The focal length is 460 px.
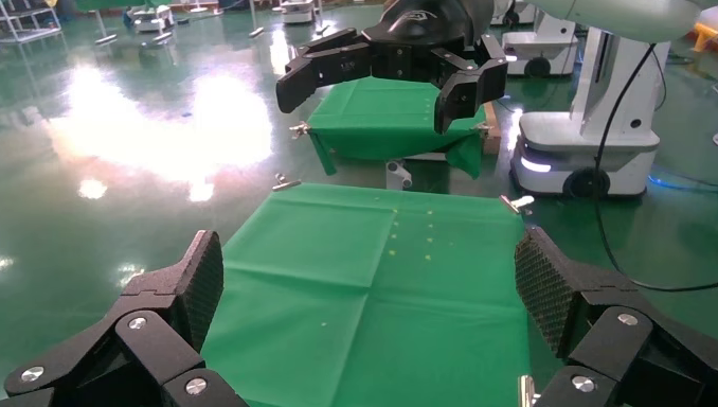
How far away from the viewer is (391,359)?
0.679m

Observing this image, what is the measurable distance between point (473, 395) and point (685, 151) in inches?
96.37

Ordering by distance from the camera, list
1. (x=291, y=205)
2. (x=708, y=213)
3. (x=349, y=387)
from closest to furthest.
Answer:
(x=349, y=387) < (x=291, y=205) < (x=708, y=213)

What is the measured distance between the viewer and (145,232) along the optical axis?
2070 millimetres

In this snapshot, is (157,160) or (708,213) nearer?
(708,213)

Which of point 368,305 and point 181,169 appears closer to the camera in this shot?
point 368,305

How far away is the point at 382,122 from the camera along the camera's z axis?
4.806ft

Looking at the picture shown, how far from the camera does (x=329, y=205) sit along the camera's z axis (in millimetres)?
1029

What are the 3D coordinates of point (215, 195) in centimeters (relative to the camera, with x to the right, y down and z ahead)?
(-74.5, -4.0, 235.7)

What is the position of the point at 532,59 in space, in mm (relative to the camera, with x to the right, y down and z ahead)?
(1280, -1065, 3509)

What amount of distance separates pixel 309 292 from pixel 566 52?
3396 mm

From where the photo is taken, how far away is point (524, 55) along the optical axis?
11.544 ft

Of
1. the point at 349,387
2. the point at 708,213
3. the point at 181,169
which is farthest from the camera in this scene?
the point at 181,169

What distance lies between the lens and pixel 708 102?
3.108 meters

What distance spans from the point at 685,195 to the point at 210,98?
314.0 cm

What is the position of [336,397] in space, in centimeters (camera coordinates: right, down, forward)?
(-3.2, 26.7, 62.1)

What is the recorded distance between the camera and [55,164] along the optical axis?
104.44 inches

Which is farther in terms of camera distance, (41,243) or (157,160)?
(157,160)

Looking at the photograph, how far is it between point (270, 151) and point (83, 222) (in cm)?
111.2

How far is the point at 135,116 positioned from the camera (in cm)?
329.7

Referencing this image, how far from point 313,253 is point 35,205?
209.9 centimetres

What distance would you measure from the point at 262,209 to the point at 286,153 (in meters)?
1.831

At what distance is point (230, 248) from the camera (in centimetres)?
89.3
